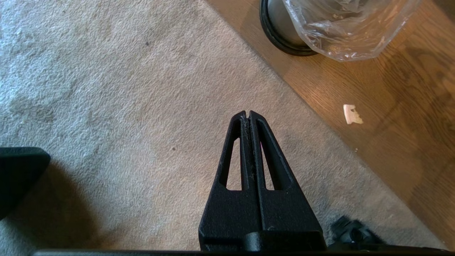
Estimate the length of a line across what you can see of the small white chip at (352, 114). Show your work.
Actual size ≈ 5.1 cm
Endpoints: (349, 104), (355, 122)
Apparent size = sqrt((355 - 349)^2 + (122 - 104)^2) = 19 px
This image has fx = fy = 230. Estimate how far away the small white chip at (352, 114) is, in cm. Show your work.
Distance = focal length * actual size / apparent size = 230 * 5.1 / 19 = 61.7 cm
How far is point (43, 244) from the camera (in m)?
0.622
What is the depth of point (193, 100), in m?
0.608
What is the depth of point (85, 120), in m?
0.608
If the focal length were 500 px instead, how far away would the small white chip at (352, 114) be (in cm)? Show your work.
Distance = focal length * actual size / apparent size = 500 * 5.1 / 19 = 134.2 cm
